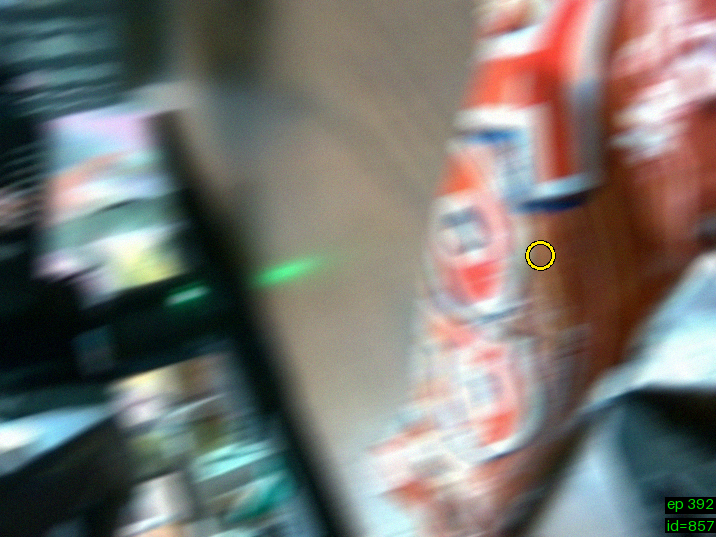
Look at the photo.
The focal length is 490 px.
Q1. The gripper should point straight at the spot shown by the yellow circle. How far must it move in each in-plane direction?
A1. The gripper is lined up with the spot shown by the yellow circle once it moves 2.8 cm to the right and 3.9 cm up.

